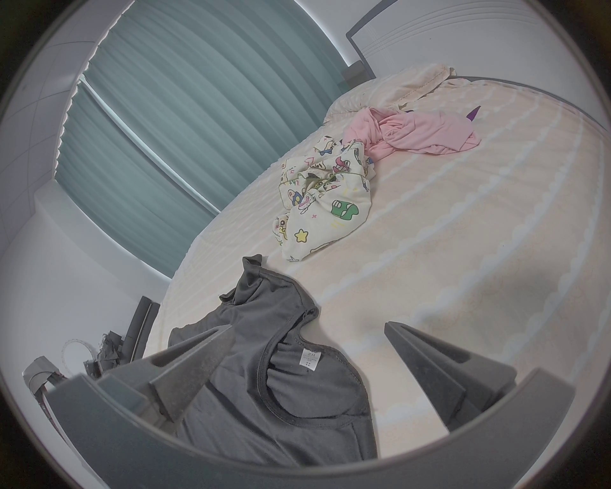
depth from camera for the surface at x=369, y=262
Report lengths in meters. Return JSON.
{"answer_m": 0.206}
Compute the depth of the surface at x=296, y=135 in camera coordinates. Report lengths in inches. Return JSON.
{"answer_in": 50.1}
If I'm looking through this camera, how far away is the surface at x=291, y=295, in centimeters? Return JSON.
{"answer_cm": 24.4}
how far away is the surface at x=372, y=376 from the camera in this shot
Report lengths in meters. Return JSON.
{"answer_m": 0.127}
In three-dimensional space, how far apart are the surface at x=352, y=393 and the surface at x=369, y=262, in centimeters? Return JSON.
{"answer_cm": 15.1}
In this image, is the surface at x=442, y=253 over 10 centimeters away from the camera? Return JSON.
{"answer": true}
